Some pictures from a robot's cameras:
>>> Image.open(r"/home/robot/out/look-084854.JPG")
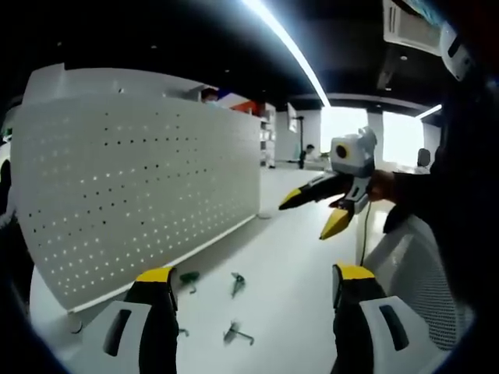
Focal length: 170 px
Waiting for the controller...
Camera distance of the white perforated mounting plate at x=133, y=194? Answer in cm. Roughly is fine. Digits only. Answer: 24
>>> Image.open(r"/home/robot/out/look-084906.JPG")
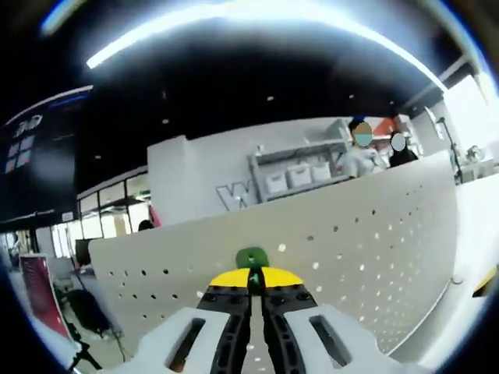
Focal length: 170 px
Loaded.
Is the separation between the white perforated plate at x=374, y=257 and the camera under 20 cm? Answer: Yep
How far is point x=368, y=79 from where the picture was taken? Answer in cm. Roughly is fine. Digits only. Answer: 183
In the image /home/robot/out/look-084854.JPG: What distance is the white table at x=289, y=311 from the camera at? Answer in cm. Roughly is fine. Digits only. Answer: 22
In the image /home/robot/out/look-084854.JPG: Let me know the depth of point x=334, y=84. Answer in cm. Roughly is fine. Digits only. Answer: 332
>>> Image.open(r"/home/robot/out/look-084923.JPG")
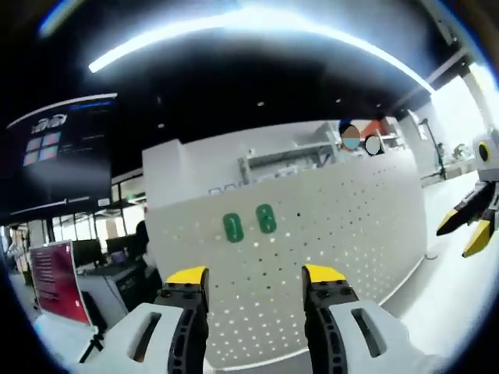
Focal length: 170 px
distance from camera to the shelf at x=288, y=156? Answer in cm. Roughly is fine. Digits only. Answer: 264
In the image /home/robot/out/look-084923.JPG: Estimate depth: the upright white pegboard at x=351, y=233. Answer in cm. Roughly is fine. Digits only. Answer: 26
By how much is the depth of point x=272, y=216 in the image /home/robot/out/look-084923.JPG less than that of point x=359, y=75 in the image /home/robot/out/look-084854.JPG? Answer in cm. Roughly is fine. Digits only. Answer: 237
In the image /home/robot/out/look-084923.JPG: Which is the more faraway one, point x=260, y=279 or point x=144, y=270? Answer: point x=144, y=270
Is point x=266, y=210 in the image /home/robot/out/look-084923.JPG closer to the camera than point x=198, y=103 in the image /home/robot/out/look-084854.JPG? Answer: Yep
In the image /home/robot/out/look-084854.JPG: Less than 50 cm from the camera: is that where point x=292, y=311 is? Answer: Yep
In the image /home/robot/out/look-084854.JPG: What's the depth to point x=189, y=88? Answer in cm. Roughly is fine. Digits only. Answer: 258
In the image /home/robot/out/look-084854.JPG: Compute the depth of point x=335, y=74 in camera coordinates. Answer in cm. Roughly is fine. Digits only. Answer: 281
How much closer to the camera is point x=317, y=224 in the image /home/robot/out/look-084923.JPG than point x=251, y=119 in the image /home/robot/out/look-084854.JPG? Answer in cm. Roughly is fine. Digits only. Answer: 27
